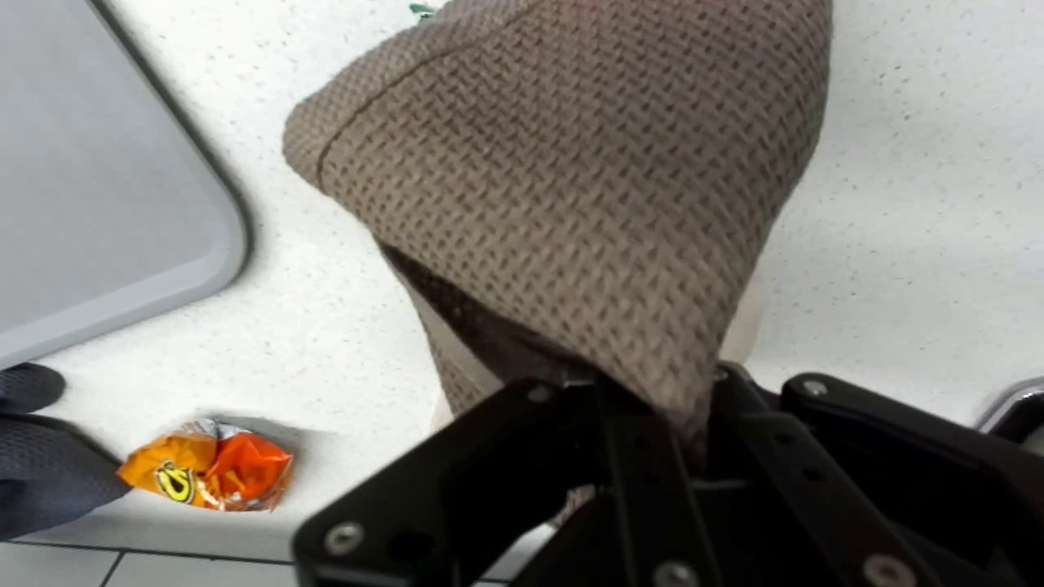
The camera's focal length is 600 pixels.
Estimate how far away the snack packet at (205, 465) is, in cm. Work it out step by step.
Real size ≈ 6.8 cm
Edges: (195, 505), (218, 422)
Size in the image = √((218 - 195)² + (505 - 422)²) = 86 px
Depth = focal length · real size / size in the image = 600 · 6.8 / 86 = 47.4 cm
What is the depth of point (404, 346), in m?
0.43
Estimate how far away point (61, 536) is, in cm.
55.1
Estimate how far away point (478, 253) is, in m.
0.14
